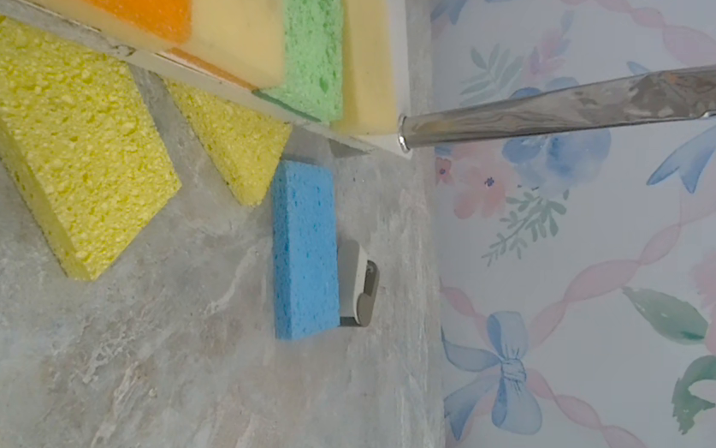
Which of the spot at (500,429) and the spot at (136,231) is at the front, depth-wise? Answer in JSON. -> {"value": "spot at (136,231)"}
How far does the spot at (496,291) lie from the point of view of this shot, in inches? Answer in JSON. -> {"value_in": 32.7}
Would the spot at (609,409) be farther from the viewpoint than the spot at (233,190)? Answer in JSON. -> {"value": true}
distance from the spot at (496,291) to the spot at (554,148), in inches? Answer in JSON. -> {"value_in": 7.9}
